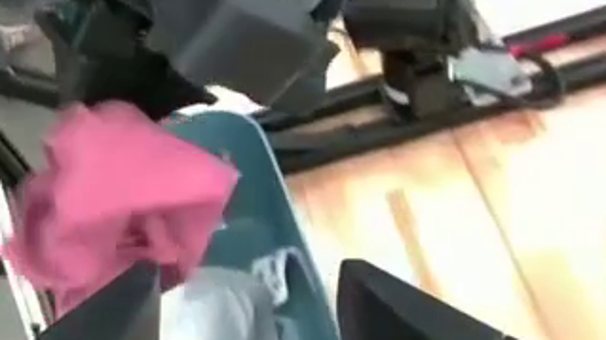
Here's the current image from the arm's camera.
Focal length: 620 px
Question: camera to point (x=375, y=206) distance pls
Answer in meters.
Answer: 0.540

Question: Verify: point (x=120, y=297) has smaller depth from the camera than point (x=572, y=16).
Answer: Yep

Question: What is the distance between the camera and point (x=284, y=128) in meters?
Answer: 0.595

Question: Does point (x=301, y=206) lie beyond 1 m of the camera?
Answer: Nope

